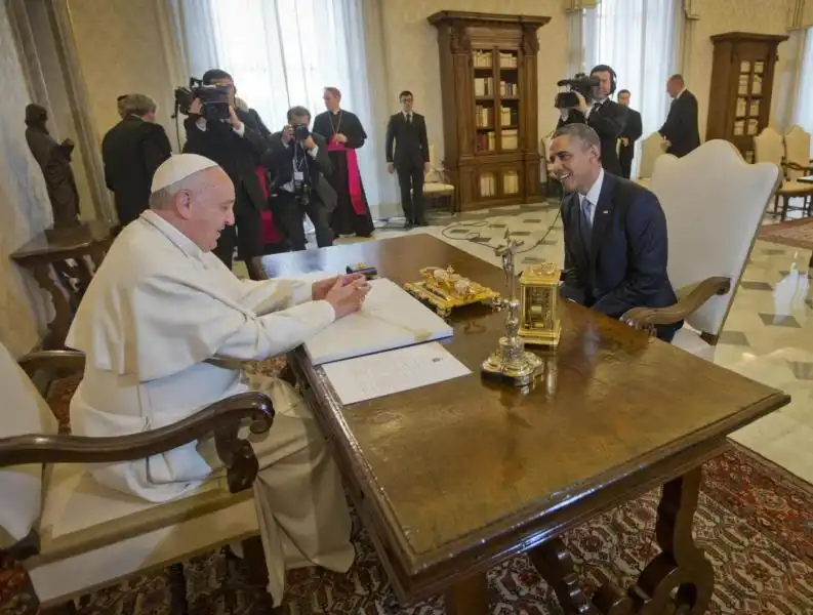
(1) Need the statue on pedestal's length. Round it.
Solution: Roughly 0.7 m.
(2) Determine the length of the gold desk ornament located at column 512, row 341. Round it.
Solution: close to 0.4 m
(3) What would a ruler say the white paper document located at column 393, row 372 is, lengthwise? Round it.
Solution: About 0.3 m, I think.
